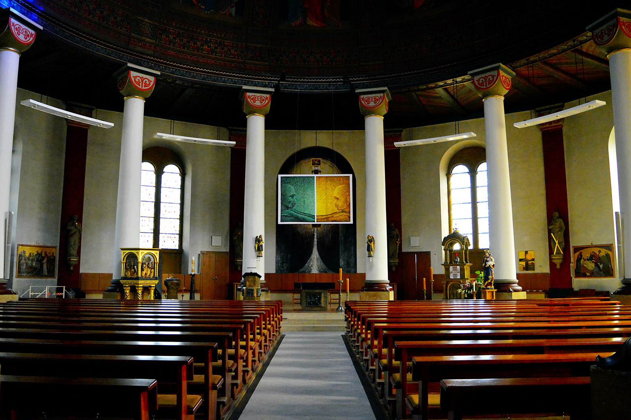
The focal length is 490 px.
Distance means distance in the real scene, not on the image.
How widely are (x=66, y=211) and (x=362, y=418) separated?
14.8 metres

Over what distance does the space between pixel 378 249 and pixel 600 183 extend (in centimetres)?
757

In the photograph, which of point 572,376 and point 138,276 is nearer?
point 572,376

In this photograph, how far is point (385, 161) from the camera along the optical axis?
63.2 feet

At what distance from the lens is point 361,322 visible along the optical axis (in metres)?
7.21

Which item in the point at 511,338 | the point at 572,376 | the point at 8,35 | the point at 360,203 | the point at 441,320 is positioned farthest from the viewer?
the point at 360,203

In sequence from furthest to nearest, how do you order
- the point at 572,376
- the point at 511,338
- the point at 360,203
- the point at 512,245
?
the point at 360,203
the point at 512,245
the point at 511,338
the point at 572,376

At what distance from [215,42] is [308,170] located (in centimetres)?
637

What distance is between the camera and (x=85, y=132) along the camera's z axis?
16659 millimetres

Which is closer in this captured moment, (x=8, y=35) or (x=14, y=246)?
(x=8, y=35)

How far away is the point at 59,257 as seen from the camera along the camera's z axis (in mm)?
15741

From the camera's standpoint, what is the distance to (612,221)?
15.3 meters

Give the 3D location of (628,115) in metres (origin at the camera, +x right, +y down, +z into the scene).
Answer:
(6.66, -2.00, 10.42)

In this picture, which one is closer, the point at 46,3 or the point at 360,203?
the point at 46,3

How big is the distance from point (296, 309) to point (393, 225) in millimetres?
5639

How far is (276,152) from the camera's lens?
19.7 m

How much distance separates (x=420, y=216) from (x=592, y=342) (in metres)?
15.7

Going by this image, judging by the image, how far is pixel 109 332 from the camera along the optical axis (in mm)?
3834

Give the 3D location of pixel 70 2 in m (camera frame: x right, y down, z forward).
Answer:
(-6.29, -5.31, 12.43)

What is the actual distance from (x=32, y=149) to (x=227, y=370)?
14.0 metres

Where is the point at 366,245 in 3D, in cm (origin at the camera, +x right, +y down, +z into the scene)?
(166, 115, 1592)

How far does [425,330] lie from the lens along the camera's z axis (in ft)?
13.4

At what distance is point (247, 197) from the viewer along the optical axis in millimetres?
14774
